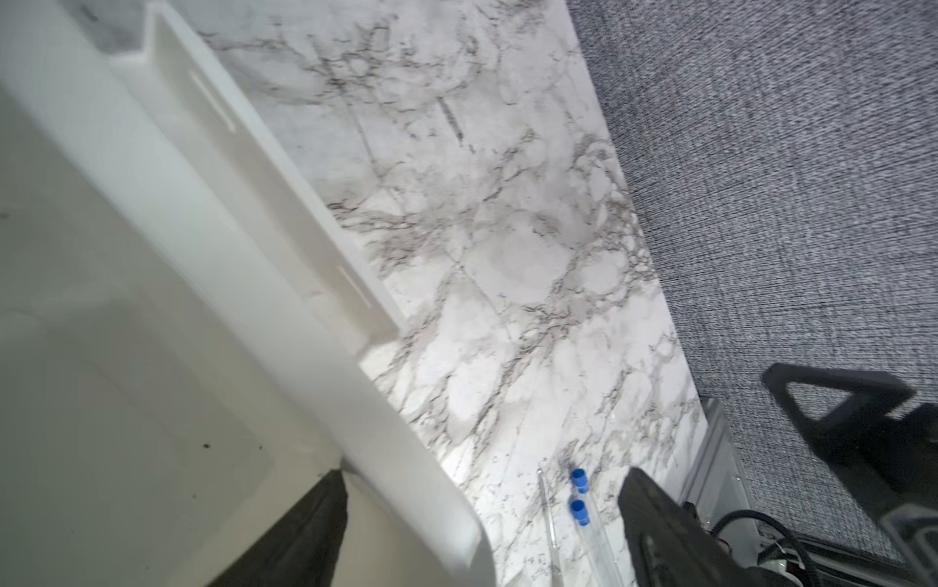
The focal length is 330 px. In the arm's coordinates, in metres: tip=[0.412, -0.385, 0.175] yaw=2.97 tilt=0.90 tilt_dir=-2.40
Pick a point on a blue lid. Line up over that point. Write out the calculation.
Blue lid: pixel (578, 506)
Going straight down, the gripper lands at: (332, 424)
Gap right in the image ≈ 0.247 m
Gap up in the image ≈ -0.096 m
Image right, in the arm's axes = (cos(yaw), sin(yaw)) = (cos(2.97), sin(2.97)) = (-0.985, 0.171)
Image up, in the arm's axes = (-sin(yaw), cos(yaw)) = (-0.171, -0.985)
Move = gap right · image right + gap up · image up = 0.247 · (-0.985, 0.171) + (-0.096) · (-0.171, -0.985) = (-0.227, 0.137) m
New position = tip + move = (0.412, -0.385) + (-0.227, 0.137) = (0.185, -0.248) m
Length of the move = √((-0.227)² + 0.137²) = 0.265 m
Lined up before the move (within 0.02 m)? 0.265 ≥ 0.02, so no
